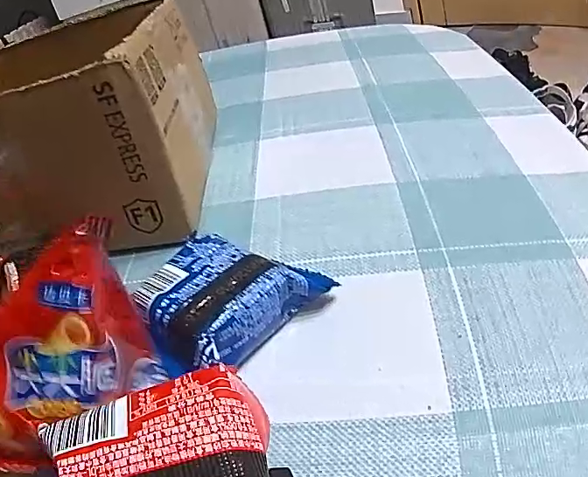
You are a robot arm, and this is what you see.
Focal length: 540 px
Measured from the camera, point (8, 312) is 13.6 cm away.
Weighing point (349, 270) against point (91, 352) for camera distance, the nearer is point (91, 352).
In terms of distance to the camera, between point (314, 259) and point (382, 29) the larger belongs to point (382, 29).
The distance from point (349, 270) to point (91, 352) is 12.4 cm.
The real-world distance between point (65, 153) and point (391, 61) is approximately 31.5 cm.
